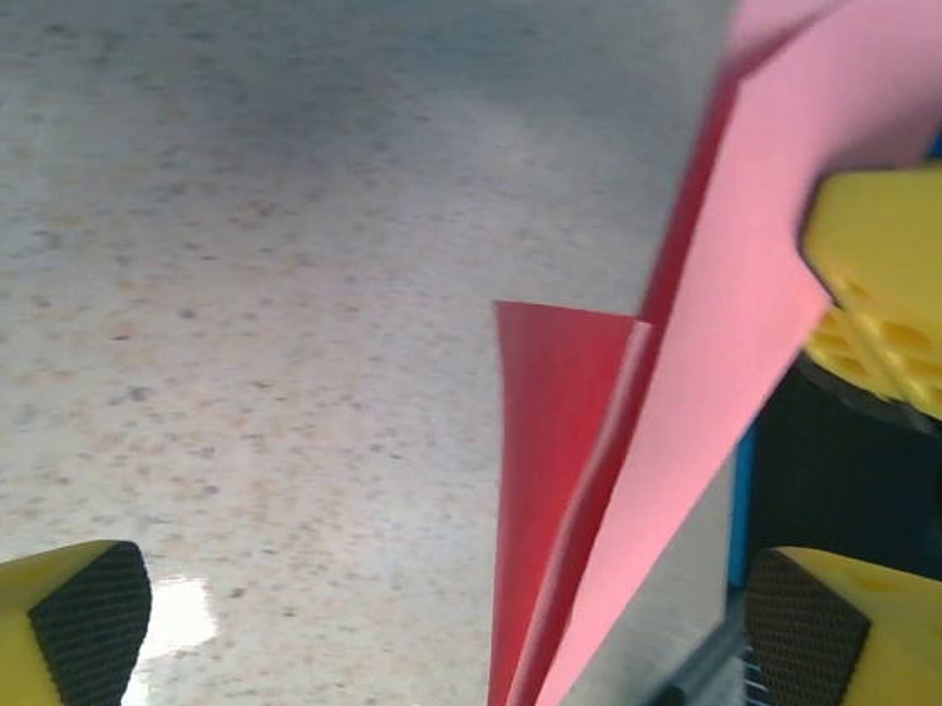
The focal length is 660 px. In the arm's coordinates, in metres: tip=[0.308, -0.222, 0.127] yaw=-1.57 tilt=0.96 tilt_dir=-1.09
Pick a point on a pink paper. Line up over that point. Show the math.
Pink paper: at (862, 91)
Where the gripper would land: (86, 442)
Error right in the image ≈ 0.070 m
Error up in the image ≈ 0.076 m
Image right, in the arm's axes = (cos(yaw), sin(yaw)) = (cos(-1.57), sin(-1.57)) = (0.001, -1.000)
Image up, in the arm's axes = (-sin(yaw), cos(yaw)) = (1.000, 0.001)
Move = error right * image right + error up * image up = 0.070 * (0.001, -1.000) + 0.076 * (1.000, 0.001) = (0.076, -0.070) m
New position = tip + move = (0.308, -0.222) + (0.076, -0.070) = (0.384, -0.292) m
Length of the move = sqrt(0.076^2 + (-0.070)^2) = 0.103 m
Already lined up (within 0.02 m)? 0.103 >= 0.02, so no
